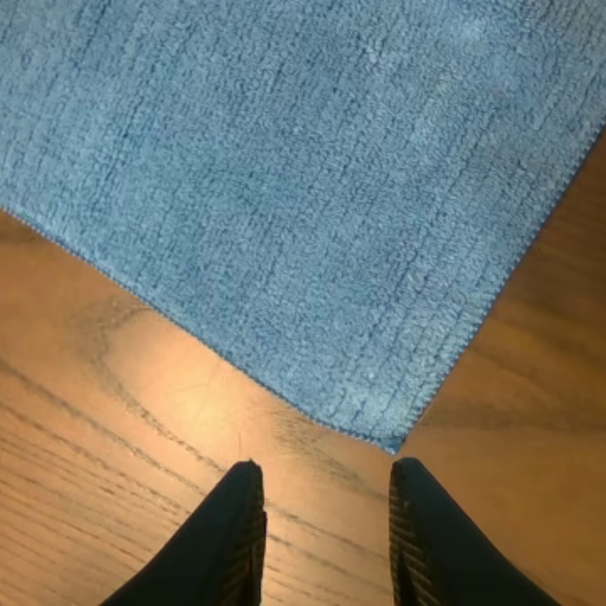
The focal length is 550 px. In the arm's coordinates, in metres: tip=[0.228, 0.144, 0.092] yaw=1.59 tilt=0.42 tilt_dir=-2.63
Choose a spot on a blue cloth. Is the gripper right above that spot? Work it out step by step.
Blue cloth: at (297, 159)
Going straight down, the gripper lands at: (380, 380)
Error right in the picture: about -0.031 m
Error up in the picture: about 0.080 m
Picture right, in the arm's axes = (cos(yaw), sin(yaw)) = (cos(1.59), sin(1.59)) = (-0.019, 1.000)
Picture up, in the arm's axes = (-sin(yaw), cos(yaw)) = (-1.000, -0.019)
Move = error right * picture right + error up * picture up = -0.031 * (-0.019, 1.000) + 0.080 * (-1.000, -0.019) = (-0.079, -0.033) m
Target = tip + move = (0.228, 0.144) + (-0.079, -0.033) = (0.149, 0.111) m
Length of the move = sqrt((-0.079)^2 + (-0.033)^2) = 0.086 m
Lined up (within 0.02 m)? 0.086 >= 0.02, so no
